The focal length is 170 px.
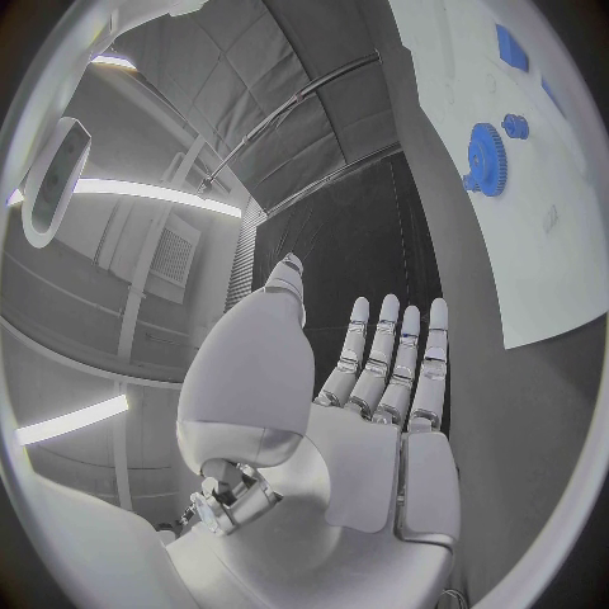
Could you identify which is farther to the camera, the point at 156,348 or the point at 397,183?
the point at 156,348

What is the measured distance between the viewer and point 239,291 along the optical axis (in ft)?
4.502

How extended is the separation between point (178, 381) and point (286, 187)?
1706mm

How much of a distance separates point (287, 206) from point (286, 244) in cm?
28.4

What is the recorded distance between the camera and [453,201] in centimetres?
21.1

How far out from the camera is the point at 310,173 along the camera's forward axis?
1.103 m

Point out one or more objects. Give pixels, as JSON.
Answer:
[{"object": "gear", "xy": [487, 159]}]

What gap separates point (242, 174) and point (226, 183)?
4.696ft

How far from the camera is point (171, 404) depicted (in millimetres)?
1280

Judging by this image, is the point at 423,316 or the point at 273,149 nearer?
the point at 423,316

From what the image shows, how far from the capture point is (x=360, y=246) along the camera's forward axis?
816 mm

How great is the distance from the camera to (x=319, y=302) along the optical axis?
900 mm

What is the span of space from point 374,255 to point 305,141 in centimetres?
75.9

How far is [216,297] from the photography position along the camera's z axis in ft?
5.325

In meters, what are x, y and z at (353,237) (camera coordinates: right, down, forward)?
(0.230, -0.276, 0.847)

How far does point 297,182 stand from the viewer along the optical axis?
3.842ft

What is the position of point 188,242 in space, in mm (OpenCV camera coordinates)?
(-1418, -591, 1721)

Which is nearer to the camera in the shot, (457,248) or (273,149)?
(457,248)
